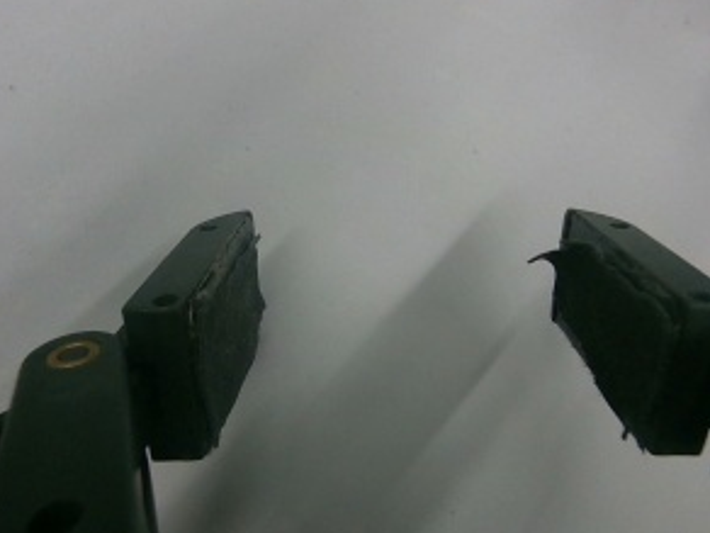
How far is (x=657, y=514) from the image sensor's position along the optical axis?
0.12 meters

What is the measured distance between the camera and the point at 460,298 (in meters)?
0.12

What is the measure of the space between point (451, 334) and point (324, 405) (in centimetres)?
3.1

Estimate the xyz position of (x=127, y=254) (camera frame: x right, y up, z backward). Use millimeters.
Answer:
(-46, 2, -108)

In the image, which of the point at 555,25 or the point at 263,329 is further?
the point at 555,25

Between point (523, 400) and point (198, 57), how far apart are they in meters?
0.11

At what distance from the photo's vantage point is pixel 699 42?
147 millimetres

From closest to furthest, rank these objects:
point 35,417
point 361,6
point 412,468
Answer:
point 35,417
point 412,468
point 361,6

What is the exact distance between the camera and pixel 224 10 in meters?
0.12

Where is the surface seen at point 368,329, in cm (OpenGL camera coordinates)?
(0.3, -1.3, -11.3)

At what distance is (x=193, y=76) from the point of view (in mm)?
118

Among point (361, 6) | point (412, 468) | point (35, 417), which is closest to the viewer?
point (35, 417)

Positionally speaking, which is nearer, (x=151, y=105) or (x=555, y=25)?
(x=151, y=105)

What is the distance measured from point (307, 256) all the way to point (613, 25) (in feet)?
0.36

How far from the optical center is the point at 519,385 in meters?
0.12

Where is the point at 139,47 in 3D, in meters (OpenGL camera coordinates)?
(-0.048, 0.049, -0.118)

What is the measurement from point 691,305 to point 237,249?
66mm

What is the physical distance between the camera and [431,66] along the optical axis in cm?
12.9

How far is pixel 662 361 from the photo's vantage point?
6.9cm

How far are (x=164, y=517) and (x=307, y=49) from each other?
104mm

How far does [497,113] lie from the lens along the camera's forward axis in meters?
0.13

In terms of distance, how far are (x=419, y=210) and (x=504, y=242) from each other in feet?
0.07
